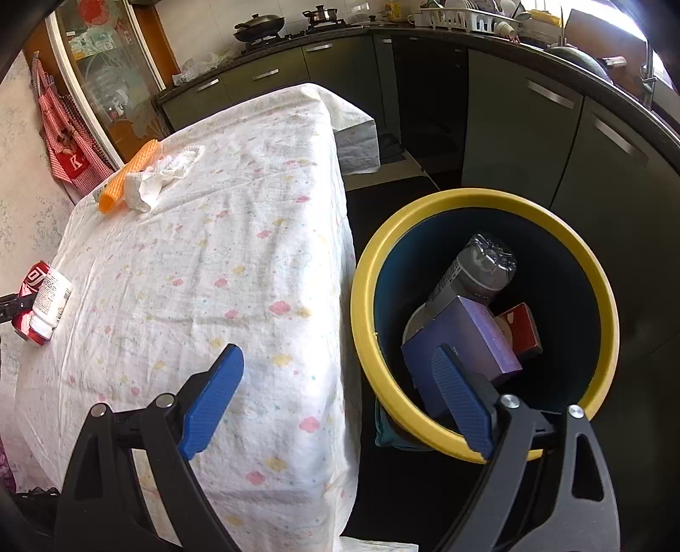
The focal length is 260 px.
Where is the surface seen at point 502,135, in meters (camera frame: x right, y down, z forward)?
(0.439, -0.381, 0.511)

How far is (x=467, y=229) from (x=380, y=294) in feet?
0.385

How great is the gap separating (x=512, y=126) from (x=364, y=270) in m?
0.622

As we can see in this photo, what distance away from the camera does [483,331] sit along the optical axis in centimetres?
17.4

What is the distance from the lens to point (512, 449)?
46 mm

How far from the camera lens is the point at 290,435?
3.77 inches

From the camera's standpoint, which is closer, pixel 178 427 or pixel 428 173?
pixel 178 427

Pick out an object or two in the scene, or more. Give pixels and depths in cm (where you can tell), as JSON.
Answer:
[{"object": "red box", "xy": [523, 331], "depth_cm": 20.9}, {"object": "grey bottle", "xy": [480, 268], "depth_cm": 21.3}, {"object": "purple box", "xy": [463, 336], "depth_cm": 18.4}, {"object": "yellow-rimmed bin", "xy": [595, 272]}]

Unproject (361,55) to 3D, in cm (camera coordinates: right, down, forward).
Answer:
(14.0, -123.5, 104.2)

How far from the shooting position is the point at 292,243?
6.14 inches

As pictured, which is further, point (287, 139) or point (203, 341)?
point (287, 139)

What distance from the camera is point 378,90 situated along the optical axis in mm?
1232

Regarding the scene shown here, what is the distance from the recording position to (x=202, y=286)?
0.153 m

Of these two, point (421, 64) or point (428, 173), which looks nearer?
point (421, 64)

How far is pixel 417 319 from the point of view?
302 mm

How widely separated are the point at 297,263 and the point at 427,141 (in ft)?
3.675

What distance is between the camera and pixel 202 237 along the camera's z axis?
0.596 ft

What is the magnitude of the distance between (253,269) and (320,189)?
0.266ft
